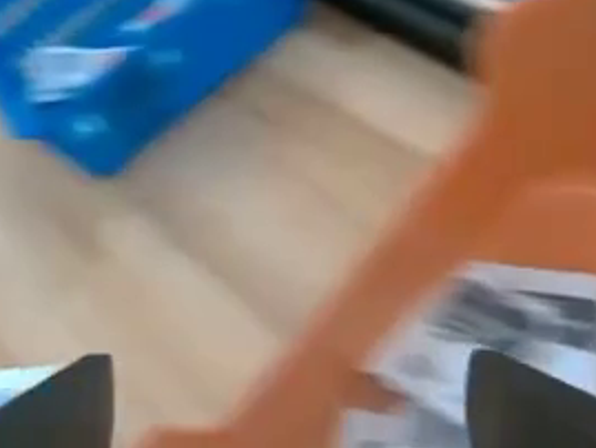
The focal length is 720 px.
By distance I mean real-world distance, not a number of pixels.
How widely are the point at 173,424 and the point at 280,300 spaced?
6.2 cm

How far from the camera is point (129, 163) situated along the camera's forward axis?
1.092 ft

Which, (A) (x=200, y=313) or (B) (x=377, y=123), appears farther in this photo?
(B) (x=377, y=123)

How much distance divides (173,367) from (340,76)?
0.484ft

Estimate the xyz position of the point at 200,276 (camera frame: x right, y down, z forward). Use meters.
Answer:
(-0.040, 0.021, 0.291)

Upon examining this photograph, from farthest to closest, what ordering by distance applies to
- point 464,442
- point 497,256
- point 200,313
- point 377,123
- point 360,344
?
point 377,123 > point 200,313 > point 497,256 > point 360,344 > point 464,442

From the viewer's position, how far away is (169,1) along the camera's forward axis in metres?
0.377

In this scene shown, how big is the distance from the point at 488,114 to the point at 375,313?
0.072 meters

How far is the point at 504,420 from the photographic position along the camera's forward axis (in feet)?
0.319

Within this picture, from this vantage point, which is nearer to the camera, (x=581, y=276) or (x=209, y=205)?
(x=581, y=276)

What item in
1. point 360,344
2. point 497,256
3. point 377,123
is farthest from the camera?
point 377,123

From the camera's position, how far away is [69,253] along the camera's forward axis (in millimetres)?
315

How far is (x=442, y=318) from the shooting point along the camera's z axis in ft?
0.781

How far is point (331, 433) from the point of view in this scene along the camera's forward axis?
23.6 cm

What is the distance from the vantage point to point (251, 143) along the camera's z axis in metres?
0.320

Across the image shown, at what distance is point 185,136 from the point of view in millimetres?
333

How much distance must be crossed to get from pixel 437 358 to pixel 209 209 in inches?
4.86

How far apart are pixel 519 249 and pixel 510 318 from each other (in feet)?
0.117

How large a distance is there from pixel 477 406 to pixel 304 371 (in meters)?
0.113

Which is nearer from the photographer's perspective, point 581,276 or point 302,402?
point 302,402

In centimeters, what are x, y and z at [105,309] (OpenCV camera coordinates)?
(-8.2, 3.6, 29.5)

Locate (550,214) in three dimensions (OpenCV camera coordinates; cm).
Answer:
(8.7, -0.3, 26.0)

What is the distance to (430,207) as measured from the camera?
23.1cm
